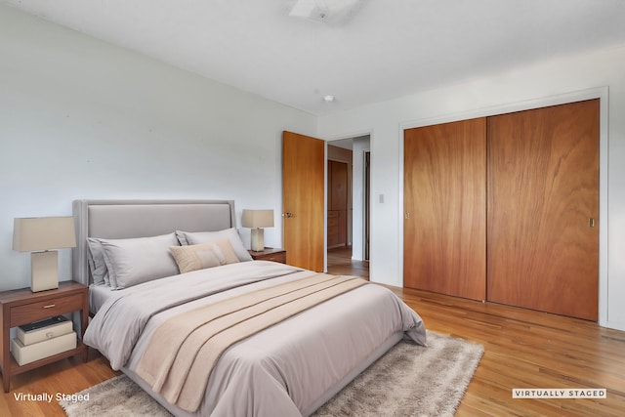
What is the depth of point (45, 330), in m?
2.15
